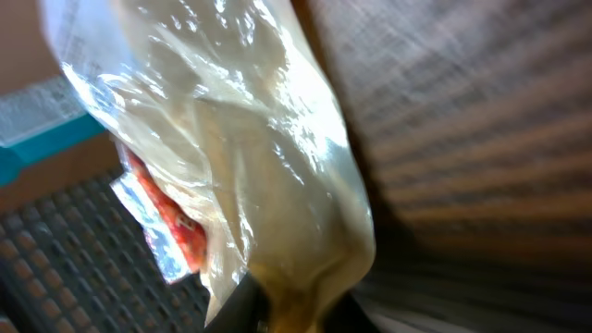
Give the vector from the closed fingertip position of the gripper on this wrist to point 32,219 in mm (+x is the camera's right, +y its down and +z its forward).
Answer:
(-407, 50, 369)

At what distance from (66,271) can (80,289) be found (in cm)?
3.6

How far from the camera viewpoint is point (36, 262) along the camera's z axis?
45.1cm

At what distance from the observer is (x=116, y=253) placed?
0.49 meters

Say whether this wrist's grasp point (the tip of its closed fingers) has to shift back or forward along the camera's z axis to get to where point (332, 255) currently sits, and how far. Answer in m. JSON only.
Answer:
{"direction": "back", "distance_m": 0.018}

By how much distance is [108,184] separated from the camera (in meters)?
0.52

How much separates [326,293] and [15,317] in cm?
57.2

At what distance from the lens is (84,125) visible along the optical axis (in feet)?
0.76

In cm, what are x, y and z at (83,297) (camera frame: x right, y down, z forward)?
(-32.6, 20.5, 46.2)

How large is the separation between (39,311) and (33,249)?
9.1 cm

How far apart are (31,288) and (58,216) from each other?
0.11 m

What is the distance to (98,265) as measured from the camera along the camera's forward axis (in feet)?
1.57

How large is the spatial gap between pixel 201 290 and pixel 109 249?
169 millimetres

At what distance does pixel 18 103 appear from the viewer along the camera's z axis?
218 millimetres

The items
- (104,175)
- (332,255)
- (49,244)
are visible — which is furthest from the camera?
(104,175)

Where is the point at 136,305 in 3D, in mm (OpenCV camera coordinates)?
(-257, 230, 489)

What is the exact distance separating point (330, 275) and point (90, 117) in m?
0.24

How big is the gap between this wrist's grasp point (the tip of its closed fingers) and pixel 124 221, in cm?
51.2

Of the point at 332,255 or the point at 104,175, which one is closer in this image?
the point at 332,255

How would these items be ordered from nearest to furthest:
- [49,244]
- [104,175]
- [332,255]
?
[332,255] → [49,244] → [104,175]

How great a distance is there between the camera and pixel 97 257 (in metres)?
0.48

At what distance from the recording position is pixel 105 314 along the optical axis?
468 mm

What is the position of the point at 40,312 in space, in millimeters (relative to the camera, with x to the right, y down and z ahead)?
(-372, 216, 438)

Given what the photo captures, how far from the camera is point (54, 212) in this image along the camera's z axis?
0.48 m

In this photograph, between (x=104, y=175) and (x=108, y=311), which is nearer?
(x=108, y=311)
